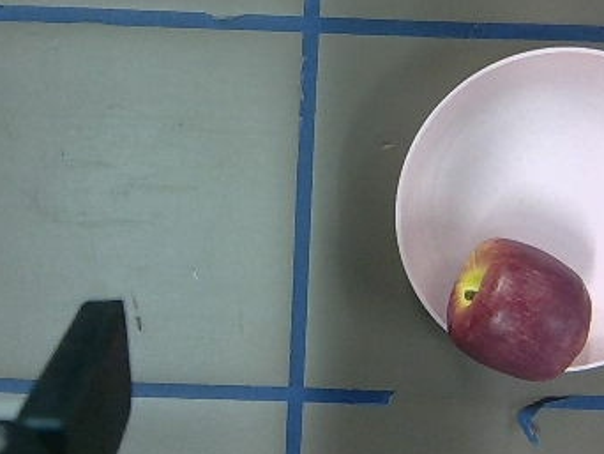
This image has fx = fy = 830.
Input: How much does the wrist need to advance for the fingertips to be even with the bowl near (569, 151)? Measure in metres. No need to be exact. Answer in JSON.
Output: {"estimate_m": 0.35}
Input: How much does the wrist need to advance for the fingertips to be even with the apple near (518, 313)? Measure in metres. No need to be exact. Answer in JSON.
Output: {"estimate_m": 0.27}
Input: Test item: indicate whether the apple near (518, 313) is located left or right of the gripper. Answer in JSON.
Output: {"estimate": "right"}
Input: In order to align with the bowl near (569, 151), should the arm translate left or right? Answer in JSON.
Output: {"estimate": "right"}
